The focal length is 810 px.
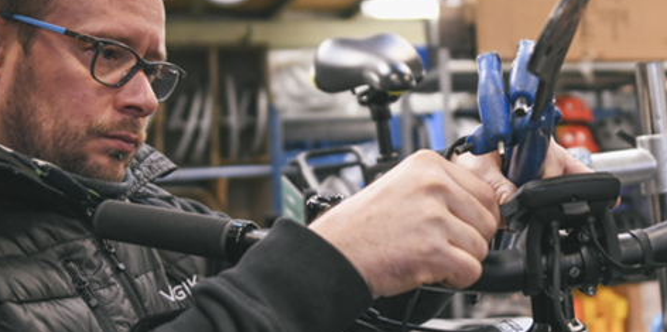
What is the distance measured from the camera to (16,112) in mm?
1043

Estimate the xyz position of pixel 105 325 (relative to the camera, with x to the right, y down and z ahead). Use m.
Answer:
(-0.24, 0.17, 0.89)

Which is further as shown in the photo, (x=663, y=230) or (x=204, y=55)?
(x=204, y=55)

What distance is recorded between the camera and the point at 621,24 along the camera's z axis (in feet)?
11.6

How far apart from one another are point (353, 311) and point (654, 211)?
0.75m

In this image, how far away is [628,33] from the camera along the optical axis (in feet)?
11.6

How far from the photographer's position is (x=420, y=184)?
610 millimetres

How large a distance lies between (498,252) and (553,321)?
0.10 metres

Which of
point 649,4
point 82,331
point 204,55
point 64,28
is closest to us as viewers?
point 82,331

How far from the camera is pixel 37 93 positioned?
3.39 feet

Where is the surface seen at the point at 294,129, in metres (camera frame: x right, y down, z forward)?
(-0.21, -0.21, 4.69)

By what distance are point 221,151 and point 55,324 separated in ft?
13.9

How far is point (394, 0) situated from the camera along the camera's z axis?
494 centimetres

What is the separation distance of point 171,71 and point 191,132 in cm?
368

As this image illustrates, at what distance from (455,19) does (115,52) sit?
2828mm

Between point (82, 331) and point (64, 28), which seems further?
point (64, 28)

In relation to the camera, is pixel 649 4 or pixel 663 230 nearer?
pixel 663 230

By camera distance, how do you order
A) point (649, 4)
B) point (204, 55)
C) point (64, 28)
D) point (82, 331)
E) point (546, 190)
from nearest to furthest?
point (546, 190), point (82, 331), point (64, 28), point (649, 4), point (204, 55)

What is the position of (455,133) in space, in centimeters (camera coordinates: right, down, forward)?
(52, -13, 339)

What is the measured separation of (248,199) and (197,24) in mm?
1306

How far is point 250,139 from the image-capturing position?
203 inches

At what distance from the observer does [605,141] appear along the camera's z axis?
3.87 meters

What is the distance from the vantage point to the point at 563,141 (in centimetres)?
352
